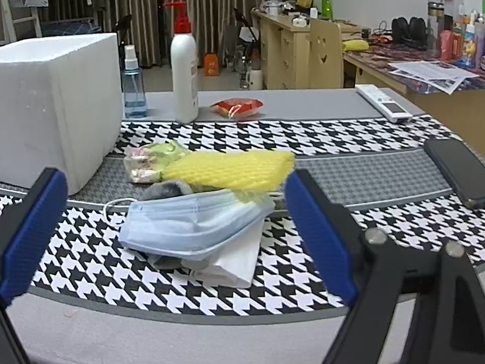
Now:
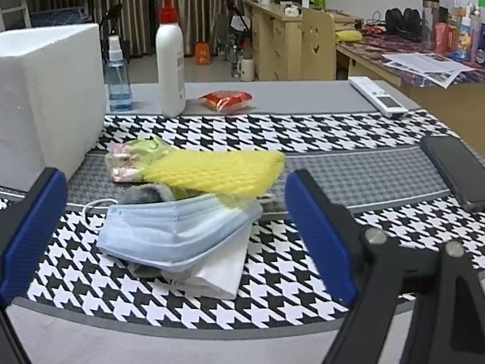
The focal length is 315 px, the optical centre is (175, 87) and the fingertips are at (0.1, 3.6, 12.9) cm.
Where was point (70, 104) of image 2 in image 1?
[90, 109]
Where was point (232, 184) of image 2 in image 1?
[246, 180]
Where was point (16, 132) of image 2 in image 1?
[40, 136]
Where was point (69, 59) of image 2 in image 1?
[90, 66]
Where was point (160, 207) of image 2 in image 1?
[181, 200]
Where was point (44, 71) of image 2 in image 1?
[67, 78]
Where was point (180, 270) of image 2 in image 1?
[199, 258]
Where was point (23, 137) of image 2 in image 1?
[48, 141]
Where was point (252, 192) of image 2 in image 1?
[265, 187]
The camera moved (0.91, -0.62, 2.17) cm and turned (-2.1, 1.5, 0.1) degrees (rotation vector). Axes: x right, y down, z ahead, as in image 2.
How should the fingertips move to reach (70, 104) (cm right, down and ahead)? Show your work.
Same point in image 1: (90, 109)
Lens distortion: too large to triangulate
Depth ~ 34.4 cm
Right of the camera ~ -11.9 cm
Down from the camera ~ 1.9 cm
From the fingertips = (right, down, depth) - fingertips = (-11.9, 1.9, 34.4) - (0.1, 3.6, 12.9) = (-12.0, -1.7, 21.5) cm
Would closing now pinch that exact spot? no
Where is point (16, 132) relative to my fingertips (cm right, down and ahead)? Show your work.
Same point in image 1: (40, 136)
Lens distortion: too large to triangulate
Depth ~ 28.9 cm
Right of the camera ~ -16.2 cm
Down from the camera ~ 4.6 cm
From the fingertips = (right, down, depth) - fingertips = (-16.2, 4.6, 28.9) - (0.1, 3.6, 12.9) = (-16.3, 1.0, 16.0) cm
Would closing now pinch that exact spot? no
